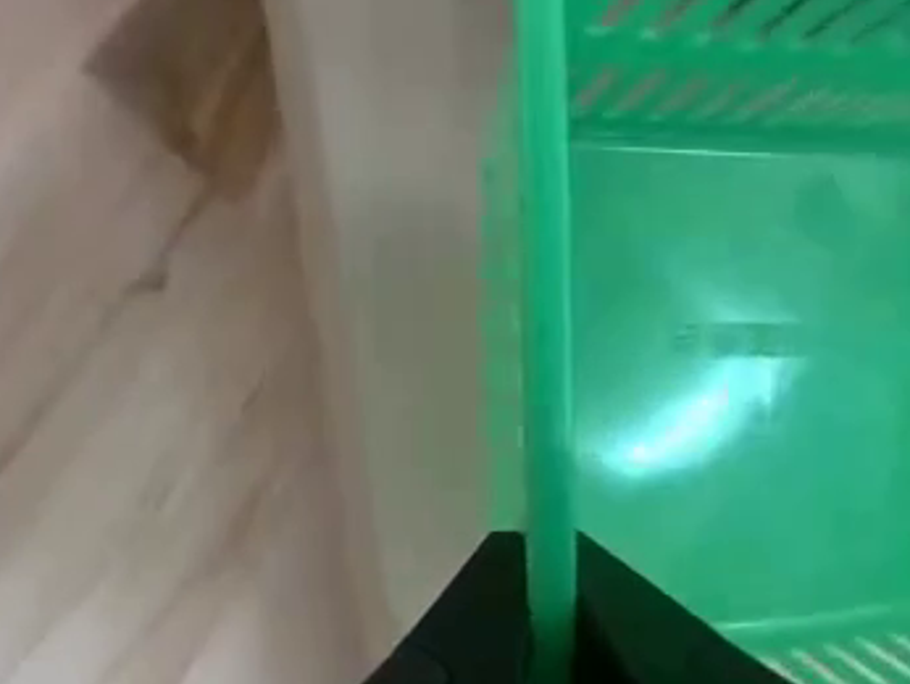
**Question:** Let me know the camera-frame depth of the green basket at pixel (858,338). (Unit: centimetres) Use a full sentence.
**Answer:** The green basket at pixel (858,338) is at a depth of 20.7 cm.

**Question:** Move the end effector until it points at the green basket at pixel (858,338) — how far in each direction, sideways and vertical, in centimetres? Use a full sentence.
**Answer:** Lining up the fingers on the green basket at pixel (858,338) means moving them 9.2 cm right and 0.2 cm up.

